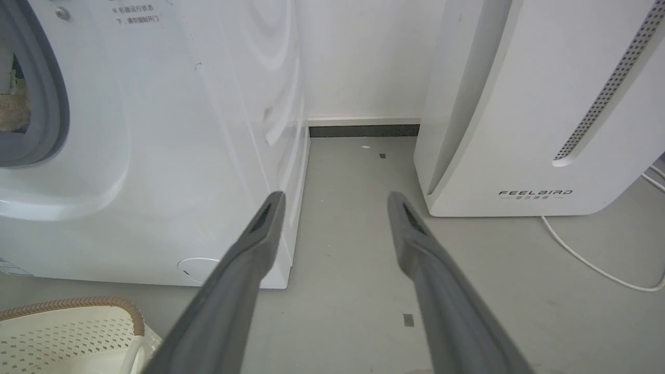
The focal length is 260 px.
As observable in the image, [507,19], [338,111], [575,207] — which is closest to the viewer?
[507,19]

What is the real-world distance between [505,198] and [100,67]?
64.2cm

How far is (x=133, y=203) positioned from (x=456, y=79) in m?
0.49

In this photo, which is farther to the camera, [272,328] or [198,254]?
[272,328]

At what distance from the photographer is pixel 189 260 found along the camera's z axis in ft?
1.30

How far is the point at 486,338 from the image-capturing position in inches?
2.24

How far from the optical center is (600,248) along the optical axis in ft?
1.68

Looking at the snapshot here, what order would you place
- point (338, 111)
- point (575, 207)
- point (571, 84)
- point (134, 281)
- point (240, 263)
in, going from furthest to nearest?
point (338, 111) > point (575, 207) > point (134, 281) > point (571, 84) > point (240, 263)

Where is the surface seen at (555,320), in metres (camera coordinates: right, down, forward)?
(0.388, 0.236, 0.426)

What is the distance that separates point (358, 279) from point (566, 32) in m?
0.48

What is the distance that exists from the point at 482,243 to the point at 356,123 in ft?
1.58

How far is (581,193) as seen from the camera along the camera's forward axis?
0.49m

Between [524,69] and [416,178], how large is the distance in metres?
0.39

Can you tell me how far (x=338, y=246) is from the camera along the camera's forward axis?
1.816ft

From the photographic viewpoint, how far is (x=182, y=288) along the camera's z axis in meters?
0.49

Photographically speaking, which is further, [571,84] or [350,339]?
[350,339]

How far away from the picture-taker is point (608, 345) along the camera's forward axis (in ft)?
1.28

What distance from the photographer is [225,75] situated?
223 millimetres

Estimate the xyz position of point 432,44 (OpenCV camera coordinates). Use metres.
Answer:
(0.252, -0.351, 0.637)

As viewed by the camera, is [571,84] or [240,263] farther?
[571,84]

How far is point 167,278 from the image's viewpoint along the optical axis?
454 mm

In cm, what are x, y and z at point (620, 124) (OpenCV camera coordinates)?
(44.2, -9.2, 37.1)

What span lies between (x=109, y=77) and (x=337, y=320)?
1.494 feet
